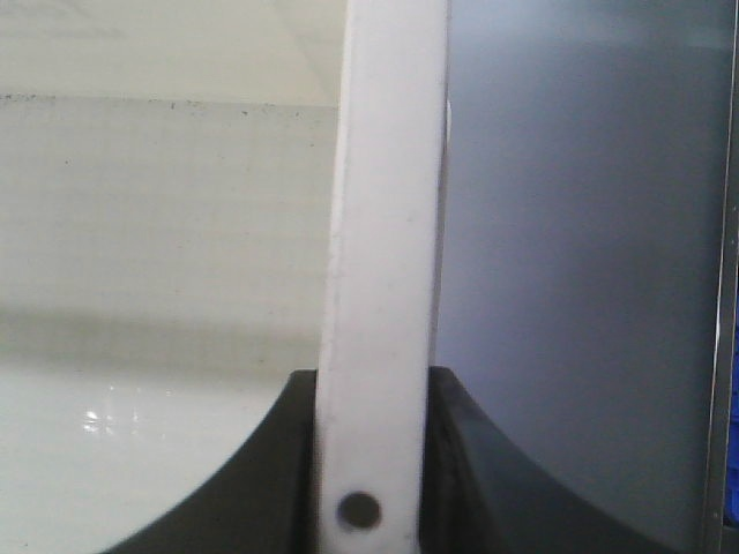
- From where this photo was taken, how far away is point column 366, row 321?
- About 0.084 metres
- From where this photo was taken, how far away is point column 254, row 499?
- About 0.072 metres
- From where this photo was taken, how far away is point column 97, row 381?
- About 0.365 metres
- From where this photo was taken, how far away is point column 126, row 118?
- About 0.443 metres
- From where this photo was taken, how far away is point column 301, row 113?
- About 0.383 metres
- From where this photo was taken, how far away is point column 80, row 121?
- About 0.475 metres
